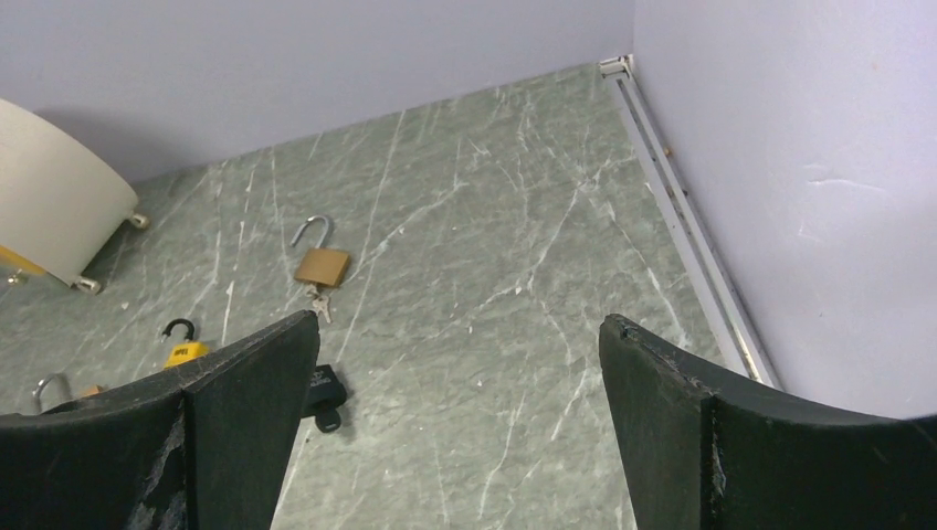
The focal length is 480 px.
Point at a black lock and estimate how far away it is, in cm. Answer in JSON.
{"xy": [326, 396], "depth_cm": 53.6}
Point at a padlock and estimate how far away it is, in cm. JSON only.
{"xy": [190, 347], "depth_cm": 61.7}
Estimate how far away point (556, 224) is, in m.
0.627
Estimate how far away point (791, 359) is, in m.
0.473
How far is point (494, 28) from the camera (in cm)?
71.5
